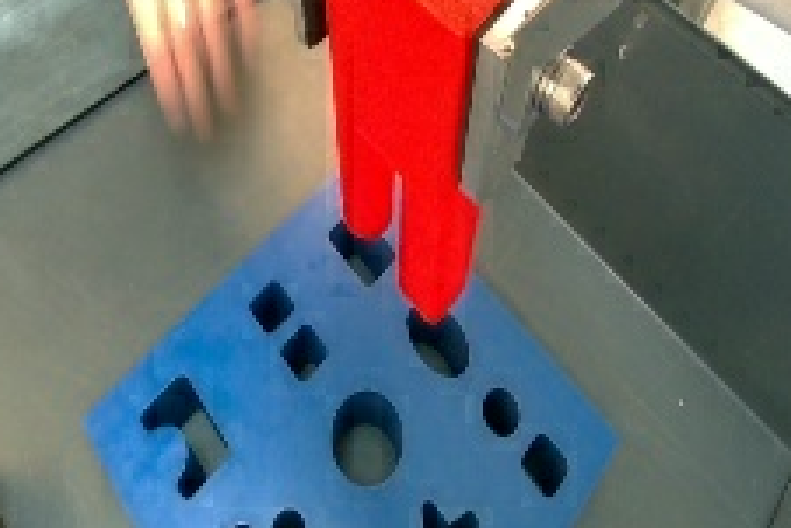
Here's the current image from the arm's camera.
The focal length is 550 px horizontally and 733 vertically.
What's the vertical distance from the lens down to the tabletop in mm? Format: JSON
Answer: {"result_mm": 377}
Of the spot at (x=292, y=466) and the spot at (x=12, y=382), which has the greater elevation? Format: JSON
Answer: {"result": "spot at (x=292, y=466)"}
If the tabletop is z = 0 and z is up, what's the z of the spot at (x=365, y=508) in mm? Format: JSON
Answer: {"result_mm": 50}
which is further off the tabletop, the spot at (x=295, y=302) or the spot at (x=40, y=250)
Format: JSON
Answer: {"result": "spot at (x=295, y=302)"}
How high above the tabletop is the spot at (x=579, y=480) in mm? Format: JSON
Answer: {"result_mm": 49}
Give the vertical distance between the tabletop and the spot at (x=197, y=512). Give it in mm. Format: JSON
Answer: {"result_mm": 49}
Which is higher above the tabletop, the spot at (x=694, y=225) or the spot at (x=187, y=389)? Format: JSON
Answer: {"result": "spot at (x=694, y=225)"}
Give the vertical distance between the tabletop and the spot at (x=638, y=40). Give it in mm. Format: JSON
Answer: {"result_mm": 134}
